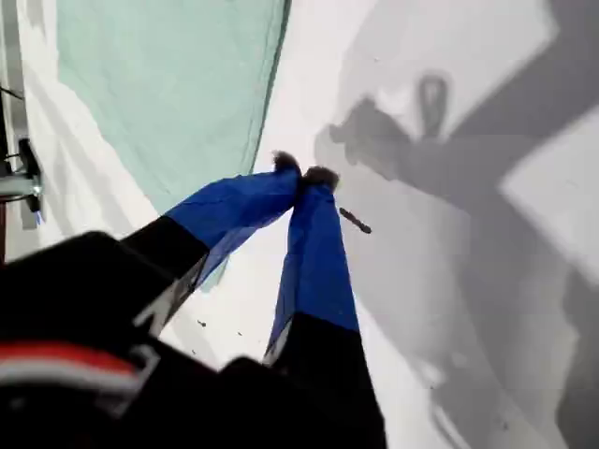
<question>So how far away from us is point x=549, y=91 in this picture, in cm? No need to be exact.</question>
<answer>About 10cm</answer>
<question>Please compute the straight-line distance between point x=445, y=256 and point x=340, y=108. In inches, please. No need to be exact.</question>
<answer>About 2in</answer>
